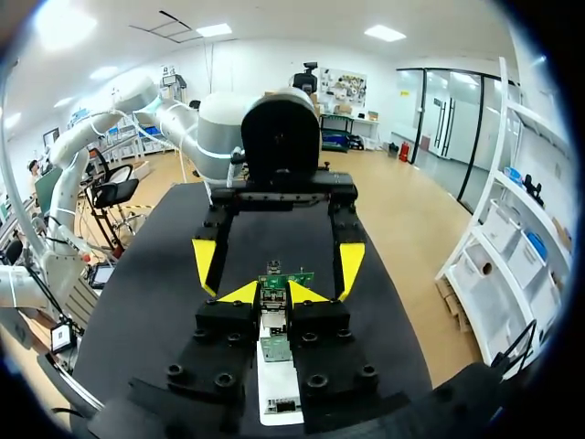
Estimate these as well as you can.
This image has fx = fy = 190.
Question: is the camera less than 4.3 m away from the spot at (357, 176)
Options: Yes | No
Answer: Yes

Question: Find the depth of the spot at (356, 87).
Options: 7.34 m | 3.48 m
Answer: 3.48 m

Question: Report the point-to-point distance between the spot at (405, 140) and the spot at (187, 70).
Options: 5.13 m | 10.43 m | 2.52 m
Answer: 5.13 m

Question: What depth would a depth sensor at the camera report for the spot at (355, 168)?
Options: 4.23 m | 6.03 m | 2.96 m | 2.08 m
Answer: 2.96 m

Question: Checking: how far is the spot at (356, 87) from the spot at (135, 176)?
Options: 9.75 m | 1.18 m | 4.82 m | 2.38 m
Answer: 4.82 m

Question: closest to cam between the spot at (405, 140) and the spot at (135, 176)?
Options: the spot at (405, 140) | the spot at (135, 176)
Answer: the spot at (135, 176)

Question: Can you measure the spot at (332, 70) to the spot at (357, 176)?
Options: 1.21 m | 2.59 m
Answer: 2.59 m

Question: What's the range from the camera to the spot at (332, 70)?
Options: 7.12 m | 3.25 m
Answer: 3.25 m

